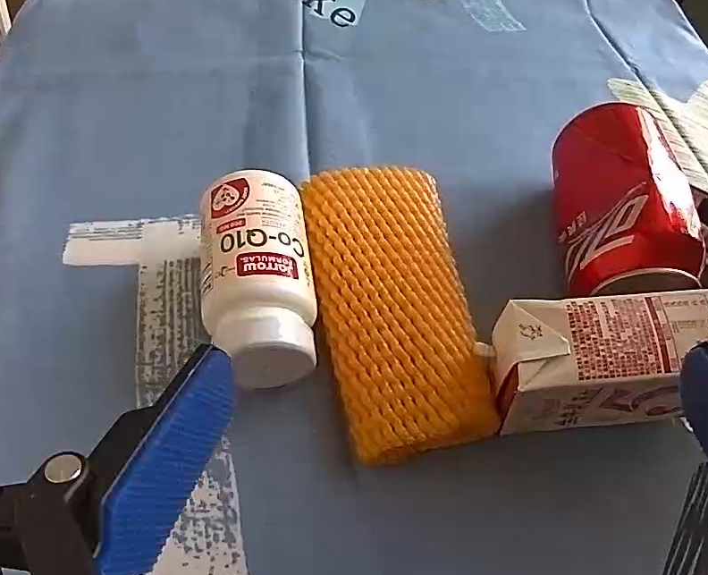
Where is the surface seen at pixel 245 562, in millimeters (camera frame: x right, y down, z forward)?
(-44, 104, 187)

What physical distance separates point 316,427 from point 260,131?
179mm

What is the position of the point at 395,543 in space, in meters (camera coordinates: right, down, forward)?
(0.012, 0.097, 0.193)

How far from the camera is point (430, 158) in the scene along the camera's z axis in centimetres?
30.9

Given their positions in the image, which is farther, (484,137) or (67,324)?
(484,137)

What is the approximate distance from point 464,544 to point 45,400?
0.184 meters

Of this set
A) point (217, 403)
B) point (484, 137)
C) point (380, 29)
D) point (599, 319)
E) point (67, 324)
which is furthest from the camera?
point (380, 29)

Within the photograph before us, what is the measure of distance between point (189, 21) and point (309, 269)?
25.5 centimetres

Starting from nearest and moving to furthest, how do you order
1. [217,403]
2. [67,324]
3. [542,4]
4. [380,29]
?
1. [217,403]
2. [67,324]
3. [380,29]
4. [542,4]

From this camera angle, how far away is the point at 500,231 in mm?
281

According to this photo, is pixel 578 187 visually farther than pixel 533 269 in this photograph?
No

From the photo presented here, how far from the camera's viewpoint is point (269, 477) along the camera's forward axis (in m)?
0.206

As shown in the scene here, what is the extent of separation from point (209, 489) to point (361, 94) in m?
0.252

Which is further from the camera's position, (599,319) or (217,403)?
(599,319)

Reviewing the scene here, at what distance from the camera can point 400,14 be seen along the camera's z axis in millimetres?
394

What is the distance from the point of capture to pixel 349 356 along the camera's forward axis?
0.216 metres

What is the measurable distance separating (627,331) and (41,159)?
32.3cm

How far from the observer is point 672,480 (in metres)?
0.203

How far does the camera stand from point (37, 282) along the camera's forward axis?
0.248 meters

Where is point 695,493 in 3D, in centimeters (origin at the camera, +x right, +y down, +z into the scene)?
(14.5, 9.9, 19.9)

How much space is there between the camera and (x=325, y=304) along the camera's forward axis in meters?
0.231

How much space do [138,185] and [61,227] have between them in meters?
0.050

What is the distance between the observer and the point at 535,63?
1.238 feet
